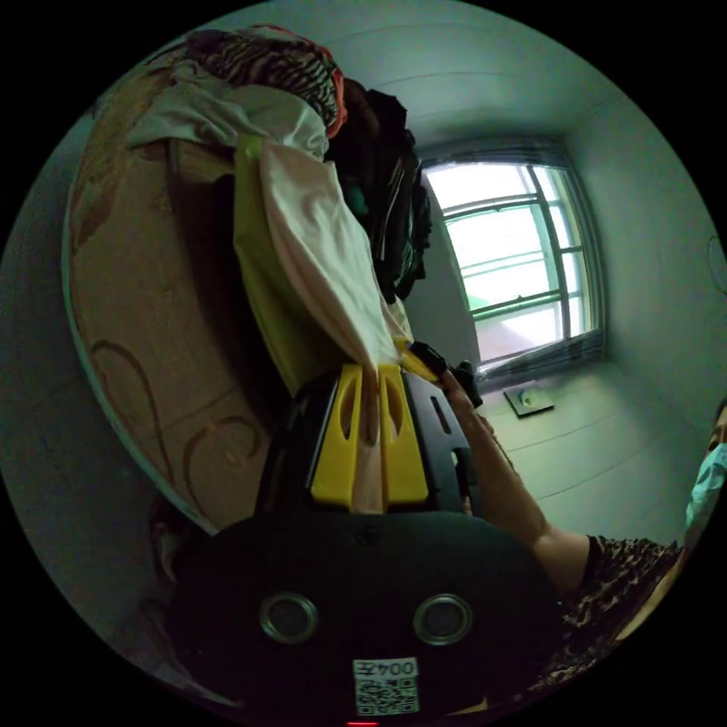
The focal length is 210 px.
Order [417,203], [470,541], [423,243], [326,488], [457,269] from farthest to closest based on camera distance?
[457,269], [423,243], [417,203], [326,488], [470,541]

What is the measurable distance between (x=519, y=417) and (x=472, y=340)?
1.351 metres

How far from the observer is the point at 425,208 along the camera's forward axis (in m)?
0.698

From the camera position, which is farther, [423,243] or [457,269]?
[457,269]

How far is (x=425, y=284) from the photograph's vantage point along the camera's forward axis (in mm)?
2790

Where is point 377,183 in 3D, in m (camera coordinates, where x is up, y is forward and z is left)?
(0.576, 0.505, -0.029)

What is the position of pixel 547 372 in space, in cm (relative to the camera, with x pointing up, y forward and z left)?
(-1.2, 293.0, -311.2)

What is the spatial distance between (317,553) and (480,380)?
3607 mm

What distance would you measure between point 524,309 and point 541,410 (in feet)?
5.367

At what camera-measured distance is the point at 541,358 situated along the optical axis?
2.910 m

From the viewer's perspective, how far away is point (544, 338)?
9.694 feet

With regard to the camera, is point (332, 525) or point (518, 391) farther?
point (518, 391)

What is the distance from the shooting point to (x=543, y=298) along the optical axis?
2.713m

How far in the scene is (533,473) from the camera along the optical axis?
1827 mm

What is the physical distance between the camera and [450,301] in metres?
2.844

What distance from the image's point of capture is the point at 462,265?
283.0cm

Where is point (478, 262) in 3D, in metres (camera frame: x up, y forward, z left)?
(1.659, 2.743, -1.680)

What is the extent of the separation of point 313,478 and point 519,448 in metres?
3.005

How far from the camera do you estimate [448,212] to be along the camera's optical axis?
2395mm

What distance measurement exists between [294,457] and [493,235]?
12.121 ft

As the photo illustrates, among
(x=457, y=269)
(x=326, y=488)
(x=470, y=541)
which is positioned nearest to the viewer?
(x=470, y=541)

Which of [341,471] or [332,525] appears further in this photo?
[341,471]

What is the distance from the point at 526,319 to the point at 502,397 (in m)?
1.369
